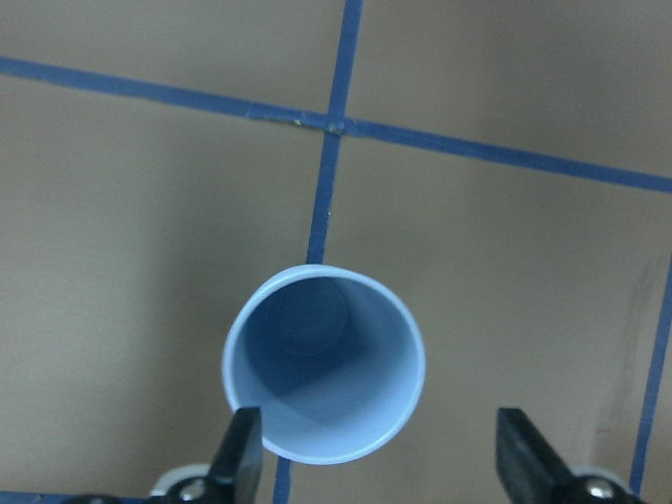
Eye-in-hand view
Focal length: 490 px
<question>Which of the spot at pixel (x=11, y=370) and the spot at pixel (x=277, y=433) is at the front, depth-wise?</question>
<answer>spot at pixel (x=277, y=433)</answer>
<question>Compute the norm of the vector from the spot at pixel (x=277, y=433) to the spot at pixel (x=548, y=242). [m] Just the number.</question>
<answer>0.213</answer>
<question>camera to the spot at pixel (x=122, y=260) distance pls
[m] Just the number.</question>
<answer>0.277</answer>
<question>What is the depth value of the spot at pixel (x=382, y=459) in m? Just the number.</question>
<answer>0.309</answer>
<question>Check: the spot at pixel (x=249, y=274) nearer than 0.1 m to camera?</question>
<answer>nope</answer>
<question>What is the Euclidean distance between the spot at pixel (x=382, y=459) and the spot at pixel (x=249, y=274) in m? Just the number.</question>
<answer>0.145</answer>
